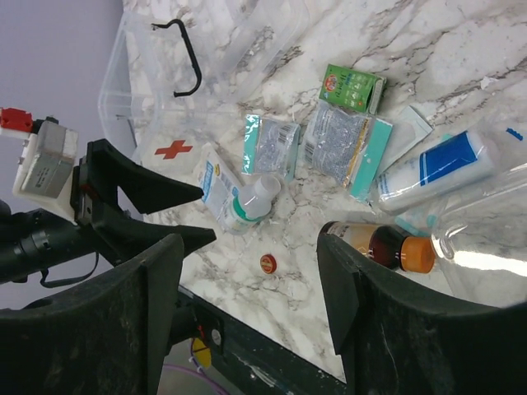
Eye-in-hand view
The breadth of the white bottle located at (244, 210) is about 4.5cm.
From where the picture was taken, the red cross is about 46.6cm away.
Depth comparison of the brown bottle located at (387, 244) and the small red cap located at (268, 262): the farther is the small red cap.
Measured point to point, the brown bottle located at (387, 244) and the small red cap located at (268, 262) are 20.2cm apart.
